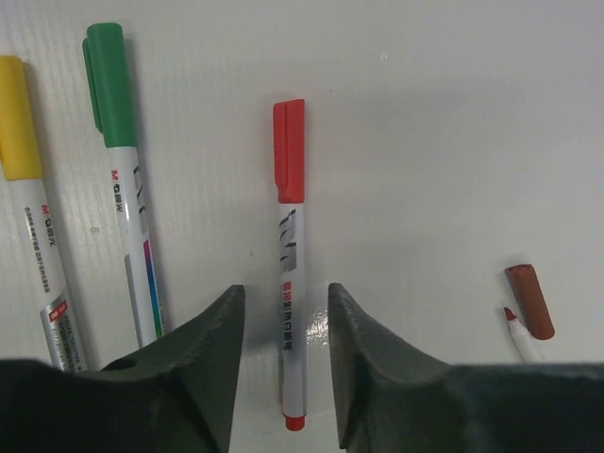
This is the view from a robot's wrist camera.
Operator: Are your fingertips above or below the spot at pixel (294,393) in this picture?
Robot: above
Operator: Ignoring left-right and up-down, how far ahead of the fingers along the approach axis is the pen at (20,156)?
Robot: 2.0 cm
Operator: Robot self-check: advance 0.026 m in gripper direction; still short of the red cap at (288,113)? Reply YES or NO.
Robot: YES
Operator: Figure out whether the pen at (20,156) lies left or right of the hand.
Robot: left
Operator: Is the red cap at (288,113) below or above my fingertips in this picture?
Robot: above
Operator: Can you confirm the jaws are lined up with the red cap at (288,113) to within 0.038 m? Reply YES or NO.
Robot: NO
